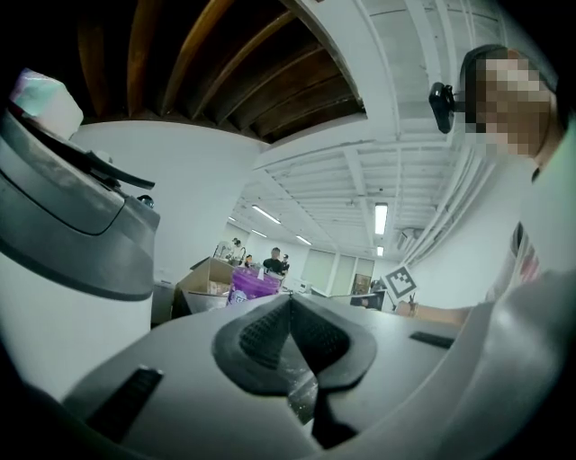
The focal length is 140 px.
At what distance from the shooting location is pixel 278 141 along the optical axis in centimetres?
160.0

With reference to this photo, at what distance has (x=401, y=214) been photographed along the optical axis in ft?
7.264

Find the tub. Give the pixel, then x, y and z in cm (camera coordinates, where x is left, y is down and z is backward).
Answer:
(254, 284), at (10.2, 16.1, -36.8)

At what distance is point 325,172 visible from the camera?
81.34 inches

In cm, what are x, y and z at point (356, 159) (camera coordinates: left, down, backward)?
(-82.8, -85.6, -146.9)

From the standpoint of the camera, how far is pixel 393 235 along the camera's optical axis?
2.927 m

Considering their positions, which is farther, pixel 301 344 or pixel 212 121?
pixel 212 121

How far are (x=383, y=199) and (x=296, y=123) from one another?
1642 millimetres

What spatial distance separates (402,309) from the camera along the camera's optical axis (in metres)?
0.197

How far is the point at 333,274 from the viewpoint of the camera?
460.6 cm

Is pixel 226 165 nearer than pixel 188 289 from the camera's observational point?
No

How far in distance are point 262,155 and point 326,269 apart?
4298 mm

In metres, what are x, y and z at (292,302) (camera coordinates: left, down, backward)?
(-0.003, 0.058, -0.099)

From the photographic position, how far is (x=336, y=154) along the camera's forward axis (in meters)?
1.658

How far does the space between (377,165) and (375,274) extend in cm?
387.2

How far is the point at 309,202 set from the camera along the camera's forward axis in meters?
3.139

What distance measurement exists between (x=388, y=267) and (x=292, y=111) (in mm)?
4964

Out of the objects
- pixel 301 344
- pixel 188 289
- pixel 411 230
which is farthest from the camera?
pixel 411 230
